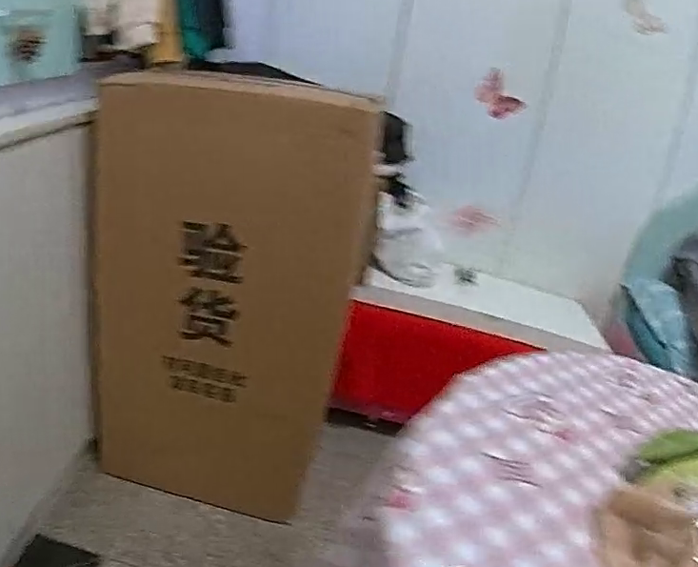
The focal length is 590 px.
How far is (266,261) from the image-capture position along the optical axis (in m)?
0.935

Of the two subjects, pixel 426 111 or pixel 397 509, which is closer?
pixel 397 509

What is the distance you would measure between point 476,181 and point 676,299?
24.68 inches

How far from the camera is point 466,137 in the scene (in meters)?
1.522

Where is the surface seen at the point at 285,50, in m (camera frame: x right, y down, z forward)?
(-0.137, -0.620, 1.467)

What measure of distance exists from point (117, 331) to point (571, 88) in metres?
1.275

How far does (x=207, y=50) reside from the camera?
110.0 cm

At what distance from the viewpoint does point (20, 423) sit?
2.692ft

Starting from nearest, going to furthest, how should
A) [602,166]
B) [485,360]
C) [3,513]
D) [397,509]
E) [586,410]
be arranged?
[397,509] < [586,410] < [3,513] < [485,360] < [602,166]

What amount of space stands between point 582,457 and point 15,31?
2.987 feet

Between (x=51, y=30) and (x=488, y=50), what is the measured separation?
1042mm

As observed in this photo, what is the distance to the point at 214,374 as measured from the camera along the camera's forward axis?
1020 mm

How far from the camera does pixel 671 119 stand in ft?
4.674

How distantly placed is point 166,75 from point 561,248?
3.754 feet

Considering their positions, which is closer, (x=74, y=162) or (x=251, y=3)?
(x=74, y=162)

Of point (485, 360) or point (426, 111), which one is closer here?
point (485, 360)

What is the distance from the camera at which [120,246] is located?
3.091 feet

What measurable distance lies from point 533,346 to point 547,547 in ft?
3.775

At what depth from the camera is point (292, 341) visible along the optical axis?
3.252 feet

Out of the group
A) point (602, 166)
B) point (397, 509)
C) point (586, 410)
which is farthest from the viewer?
point (602, 166)

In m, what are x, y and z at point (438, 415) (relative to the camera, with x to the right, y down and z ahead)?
(0.057, 0.079, 0.357)

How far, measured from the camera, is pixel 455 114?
150.4 cm

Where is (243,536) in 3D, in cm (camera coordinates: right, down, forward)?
(-20.1, 50.0, 107.2)
